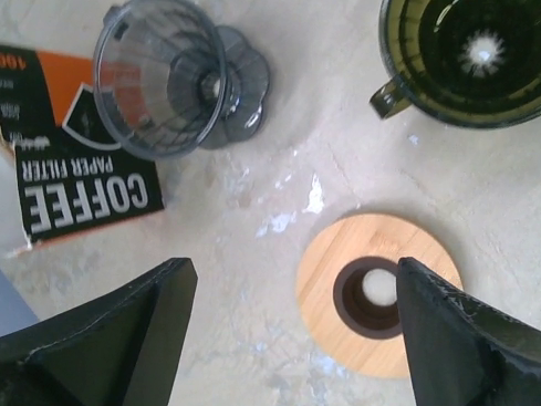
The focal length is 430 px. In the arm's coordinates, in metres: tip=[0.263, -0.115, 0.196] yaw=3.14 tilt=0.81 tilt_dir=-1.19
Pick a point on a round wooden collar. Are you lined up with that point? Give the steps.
Round wooden collar: at (362, 242)
Where the gripper would land if lowered vertically: (391, 206)
Error right in the picture ≈ -0.016 m
Error up in the picture ≈ -0.024 m
Picture right, in the arm's axes = (cos(yaw), sin(yaw)) = (cos(3.14), sin(3.14)) = (-1.000, 0.002)
Picture up, in the arm's axes = (-sin(yaw), cos(yaw)) = (-0.002, -1.000)
Move = error right × picture right + error up × picture up = -0.016 × (-1.000, 0.002) + (-0.024) × (-0.002, -1.000) = (0.016, 0.024) m
Goal = tip + move = (0.263, -0.115) + (0.016, 0.024) = (0.279, -0.091) m
Length of the move = √(0.016² + 0.024²) = 0.029 m
Lined up (within 0.02 m)? 0.029 ≥ 0.02, so no
